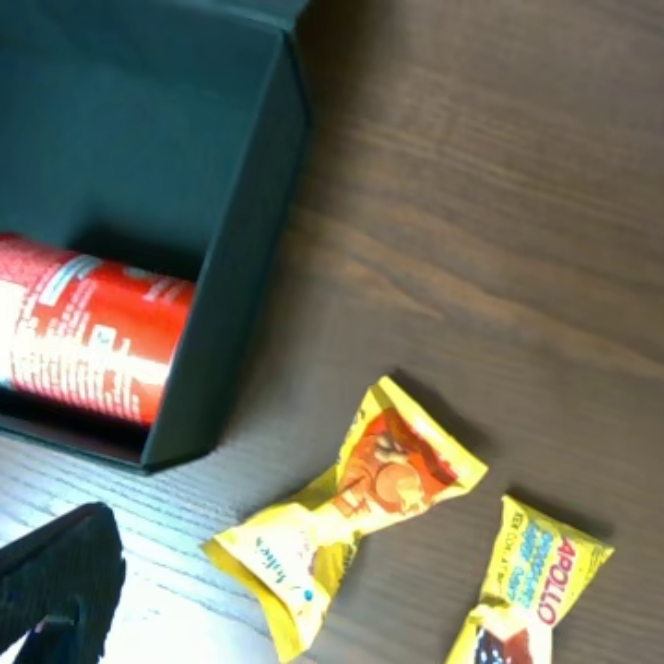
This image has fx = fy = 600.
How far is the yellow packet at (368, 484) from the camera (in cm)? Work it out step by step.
Real span ≈ 10.7 cm
Edge pixels: (257, 594), (432, 423)
Span in pixels = √((432 − 257)² + (594 − 423)²) = 245 px
Distance from the camera = focal length × real span ÷ span in pixels = 600 × 10.7 ÷ 245 = 26.2 cm
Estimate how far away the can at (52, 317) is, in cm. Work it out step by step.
Real span ≈ 5.9 cm
Edge pixels: (32, 393), (70, 252)
Span in pixels = √((70 − 32)² + (393 − 252)²) = 146 px
Distance from the camera = focal length × real span ÷ span in pixels = 600 × 5.9 ÷ 146 = 24.2 cm
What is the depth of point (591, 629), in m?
0.290
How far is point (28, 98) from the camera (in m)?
0.312
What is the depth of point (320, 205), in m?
0.313
